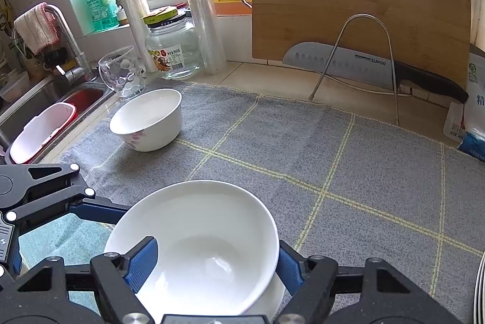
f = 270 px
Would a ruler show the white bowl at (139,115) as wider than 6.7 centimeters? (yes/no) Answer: Yes.
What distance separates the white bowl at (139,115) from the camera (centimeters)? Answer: The white bowl at (139,115) sits about 40.2 centimeters away.
